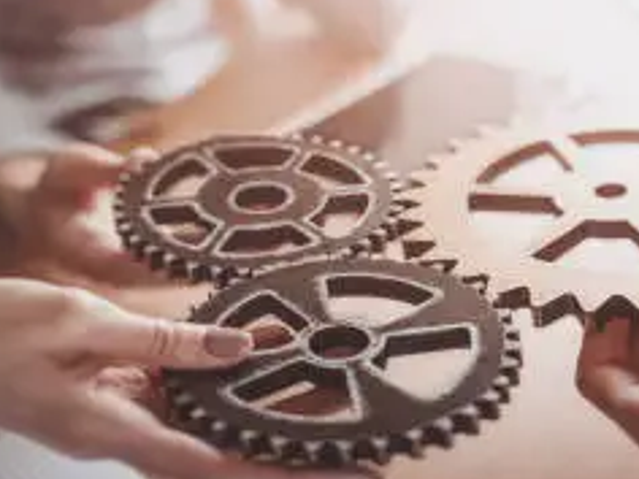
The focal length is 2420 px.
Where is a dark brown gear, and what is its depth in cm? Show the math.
Location: (350, 363)
Edges: (166, 385), (518, 345)
Apparent span = √((518 − 166)² + (385 − 345)²) = 354 px
Real span ≈ 12.3 cm
Distance from the camera = focal length × real span / apparent span = 2420 × 12.3 / 354 = 84.1 cm
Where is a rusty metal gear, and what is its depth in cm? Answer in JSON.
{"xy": [615, 209], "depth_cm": 93.8}
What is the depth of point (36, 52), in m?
1.225
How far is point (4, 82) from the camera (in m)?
1.195
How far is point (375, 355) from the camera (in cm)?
84.6
